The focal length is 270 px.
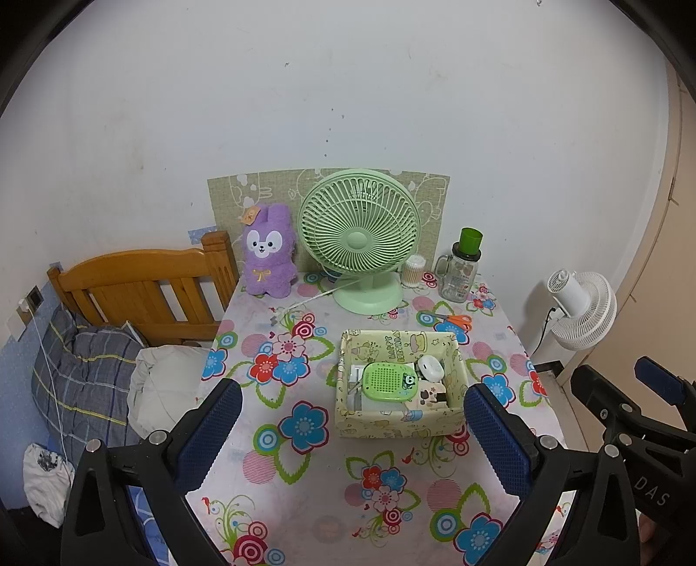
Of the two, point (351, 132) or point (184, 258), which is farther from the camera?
point (184, 258)

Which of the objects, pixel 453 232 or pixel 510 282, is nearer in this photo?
pixel 453 232

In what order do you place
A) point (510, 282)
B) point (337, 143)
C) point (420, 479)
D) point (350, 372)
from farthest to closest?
point (510, 282) > point (337, 143) > point (350, 372) > point (420, 479)

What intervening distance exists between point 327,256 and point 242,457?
38.5cm

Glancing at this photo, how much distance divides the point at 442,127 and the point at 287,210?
424 millimetres

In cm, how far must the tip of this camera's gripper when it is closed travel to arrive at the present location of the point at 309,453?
32.5

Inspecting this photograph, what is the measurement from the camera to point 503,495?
0.301m

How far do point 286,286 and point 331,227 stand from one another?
0.256 m

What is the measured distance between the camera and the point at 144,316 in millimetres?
766

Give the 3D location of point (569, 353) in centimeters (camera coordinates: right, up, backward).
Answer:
(125.4, -28.0, -114.0)

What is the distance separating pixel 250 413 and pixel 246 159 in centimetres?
54.6

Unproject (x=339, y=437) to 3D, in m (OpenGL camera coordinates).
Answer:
(-0.018, -0.218, -0.399)

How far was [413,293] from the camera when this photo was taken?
0.678m

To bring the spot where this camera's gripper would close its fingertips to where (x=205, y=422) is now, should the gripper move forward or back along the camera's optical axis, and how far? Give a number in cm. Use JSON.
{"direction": "back", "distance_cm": 6.0}

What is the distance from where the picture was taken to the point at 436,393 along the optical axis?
41.8cm

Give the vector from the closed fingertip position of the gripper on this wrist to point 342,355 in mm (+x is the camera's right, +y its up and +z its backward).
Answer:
(-12, -43, -277)

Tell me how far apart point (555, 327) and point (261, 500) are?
3.169 ft

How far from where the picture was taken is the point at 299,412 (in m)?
0.432

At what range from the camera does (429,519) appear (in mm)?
289

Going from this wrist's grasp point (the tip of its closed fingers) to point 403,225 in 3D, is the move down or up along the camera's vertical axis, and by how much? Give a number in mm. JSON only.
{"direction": "up", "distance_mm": 167}

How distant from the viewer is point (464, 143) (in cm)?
52.3

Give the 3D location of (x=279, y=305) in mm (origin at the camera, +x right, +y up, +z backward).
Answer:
(-175, -2, -636)

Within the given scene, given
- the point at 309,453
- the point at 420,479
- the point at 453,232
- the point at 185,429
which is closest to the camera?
the point at 185,429

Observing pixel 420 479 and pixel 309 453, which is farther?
pixel 309 453

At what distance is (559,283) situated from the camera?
2.144ft

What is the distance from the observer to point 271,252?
1.943 ft

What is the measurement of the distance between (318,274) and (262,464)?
1.668 feet
